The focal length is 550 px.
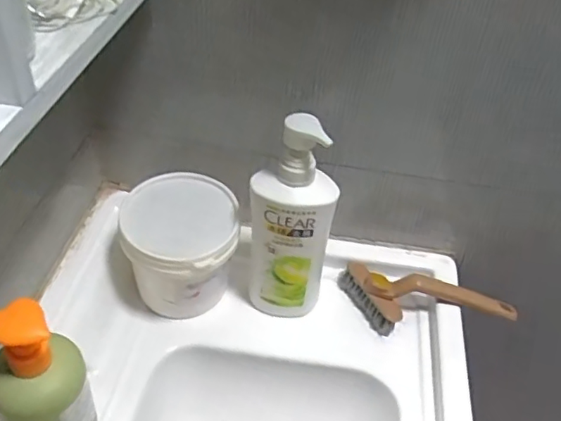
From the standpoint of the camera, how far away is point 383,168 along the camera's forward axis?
24.81 inches

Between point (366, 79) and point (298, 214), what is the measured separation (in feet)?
0.555

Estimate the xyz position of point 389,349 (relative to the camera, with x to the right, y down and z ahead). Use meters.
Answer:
(0.125, 0.159, 0.628)

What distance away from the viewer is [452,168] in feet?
2.041

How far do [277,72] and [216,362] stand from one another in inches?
12.80

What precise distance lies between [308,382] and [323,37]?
1.225ft

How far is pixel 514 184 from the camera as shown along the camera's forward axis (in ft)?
2.044

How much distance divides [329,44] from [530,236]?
343 millimetres

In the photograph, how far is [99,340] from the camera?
0.596 m

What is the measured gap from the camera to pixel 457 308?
2.075ft

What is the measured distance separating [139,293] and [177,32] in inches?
11.64

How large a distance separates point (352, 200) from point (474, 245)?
167 mm

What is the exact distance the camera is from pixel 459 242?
69.0 centimetres

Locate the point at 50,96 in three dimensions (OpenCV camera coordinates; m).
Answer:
(-0.138, -0.068, 0.334)

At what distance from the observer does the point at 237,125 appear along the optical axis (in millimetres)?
624

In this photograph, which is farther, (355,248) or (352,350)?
(355,248)

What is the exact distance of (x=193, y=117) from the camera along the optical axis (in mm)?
621

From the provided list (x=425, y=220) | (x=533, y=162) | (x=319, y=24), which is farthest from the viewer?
(x=425, y=220)

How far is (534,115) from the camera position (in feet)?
1.892

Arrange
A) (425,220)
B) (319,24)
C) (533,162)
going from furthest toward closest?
(425,220) > (533,162) > (319,24)

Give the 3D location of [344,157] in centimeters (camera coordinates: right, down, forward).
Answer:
(7.3, -6.0, 62.3)

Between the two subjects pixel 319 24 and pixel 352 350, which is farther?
pixel 352 350

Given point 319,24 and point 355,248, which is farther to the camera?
point 355,248
